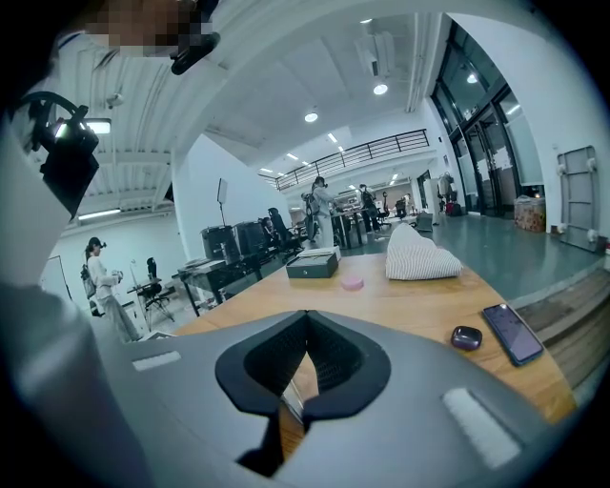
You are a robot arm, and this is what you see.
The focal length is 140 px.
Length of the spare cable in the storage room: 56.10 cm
Prompt: Pixel [340, 273] or pixel [181, 205], which one's closer?
Response: pixel [340, 273]

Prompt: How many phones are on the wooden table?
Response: There is one phone on the table.

Prompt: Report the depth value at the dark box at [312, 265]. (in meters)
Response: 0.67

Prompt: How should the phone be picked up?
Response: Gently, by its edges.

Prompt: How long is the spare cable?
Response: The spare cable is 56.10 cm long.

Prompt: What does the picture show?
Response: A gripper faces a wooden table with a few items on it, in a large workspace with people, desks and tall windows.

